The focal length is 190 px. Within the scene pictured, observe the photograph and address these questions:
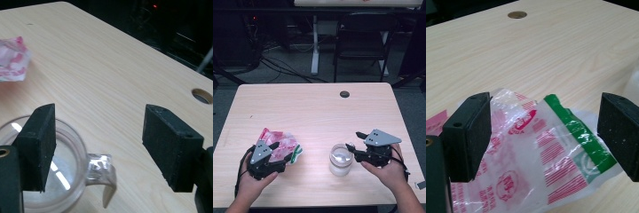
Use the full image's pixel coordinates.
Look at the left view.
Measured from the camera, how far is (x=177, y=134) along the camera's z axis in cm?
7.5

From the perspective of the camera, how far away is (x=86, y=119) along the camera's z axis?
1.024 feet

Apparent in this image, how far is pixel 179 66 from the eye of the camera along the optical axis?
0.51 metres

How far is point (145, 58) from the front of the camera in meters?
0.50

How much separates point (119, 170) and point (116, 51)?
322 millimetres

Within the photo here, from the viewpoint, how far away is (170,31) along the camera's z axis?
1.62m

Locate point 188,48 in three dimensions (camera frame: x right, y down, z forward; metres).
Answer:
(0.803, -0.577, 2.012)

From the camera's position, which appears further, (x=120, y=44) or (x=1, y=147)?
(x=120, y=44)

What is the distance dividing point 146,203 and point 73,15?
1.818 ft

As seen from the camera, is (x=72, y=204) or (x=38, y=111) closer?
(x=38, y=111)

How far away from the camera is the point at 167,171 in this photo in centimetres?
8.2

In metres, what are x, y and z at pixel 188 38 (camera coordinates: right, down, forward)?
(0.802, -0.673, 2.009)

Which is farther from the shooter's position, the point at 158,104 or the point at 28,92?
the point at 158,104

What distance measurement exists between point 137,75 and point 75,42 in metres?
0.18

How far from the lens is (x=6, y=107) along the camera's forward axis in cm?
28.7

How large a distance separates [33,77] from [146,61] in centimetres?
27.9

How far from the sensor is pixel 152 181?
266 millimetres

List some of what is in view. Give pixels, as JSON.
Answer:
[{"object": "clear jar", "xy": [66, 161]}]
